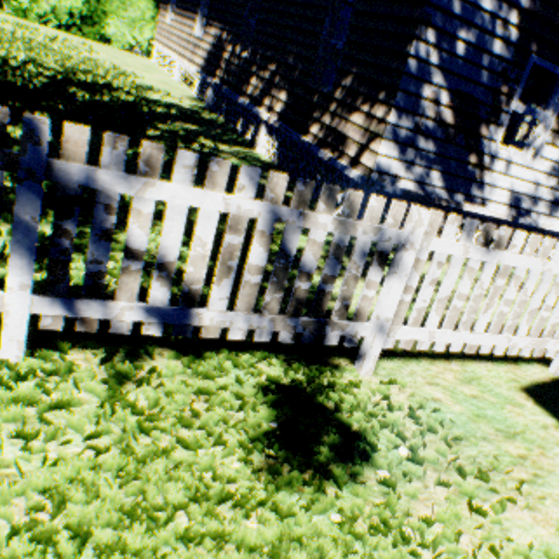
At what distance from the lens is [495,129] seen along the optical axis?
8.65 m

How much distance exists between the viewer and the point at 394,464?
3.52 m

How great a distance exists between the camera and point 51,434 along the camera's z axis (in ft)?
10.2

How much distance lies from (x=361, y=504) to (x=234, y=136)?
11998mm

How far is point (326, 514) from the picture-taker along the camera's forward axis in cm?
298

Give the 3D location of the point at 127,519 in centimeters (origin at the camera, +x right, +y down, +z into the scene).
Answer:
(-68, 112, 271)

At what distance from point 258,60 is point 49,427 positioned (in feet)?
38.6

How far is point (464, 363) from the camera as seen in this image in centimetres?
524

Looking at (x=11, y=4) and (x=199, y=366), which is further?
(x=11, y=4)

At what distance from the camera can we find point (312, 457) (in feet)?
10.7

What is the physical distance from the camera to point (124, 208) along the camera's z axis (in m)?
6.95

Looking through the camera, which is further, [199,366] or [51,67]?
[51,67]

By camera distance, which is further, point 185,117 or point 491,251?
point 185,117

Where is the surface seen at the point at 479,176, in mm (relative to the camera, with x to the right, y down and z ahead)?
(3359, -1720, 8944)

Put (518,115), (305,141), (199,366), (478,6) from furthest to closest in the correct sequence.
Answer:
(518,115)
(305,141)
(478,6)
(199,366)

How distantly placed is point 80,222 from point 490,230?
4.07 metres

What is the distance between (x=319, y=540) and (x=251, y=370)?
1697 mm

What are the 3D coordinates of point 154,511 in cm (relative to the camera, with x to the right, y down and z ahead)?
(-56, 108, 269)

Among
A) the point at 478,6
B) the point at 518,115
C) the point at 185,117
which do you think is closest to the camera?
the point at 478,6

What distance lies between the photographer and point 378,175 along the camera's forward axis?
27.4 ft

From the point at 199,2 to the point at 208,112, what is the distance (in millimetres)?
5005

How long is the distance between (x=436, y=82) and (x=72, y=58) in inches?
520

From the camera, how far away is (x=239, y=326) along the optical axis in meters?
4.04
